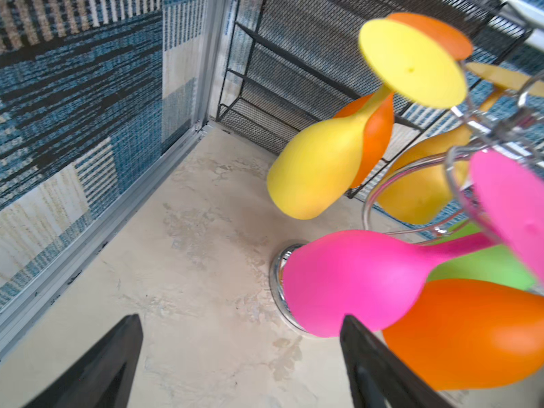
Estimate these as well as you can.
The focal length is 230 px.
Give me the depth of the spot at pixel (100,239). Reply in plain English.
The distance from the camera to the spot at pixel (100,239) is 13.4 inches.
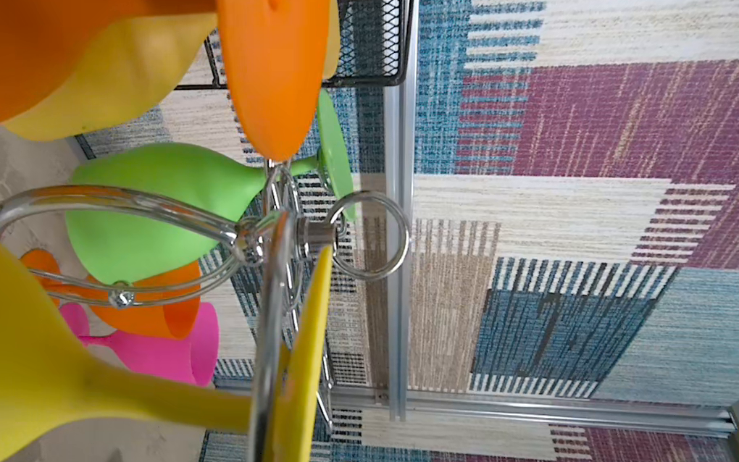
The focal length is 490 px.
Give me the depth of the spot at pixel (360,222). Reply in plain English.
The distance from the camera to the spot at pixel (360,222) is 25.7 inches.
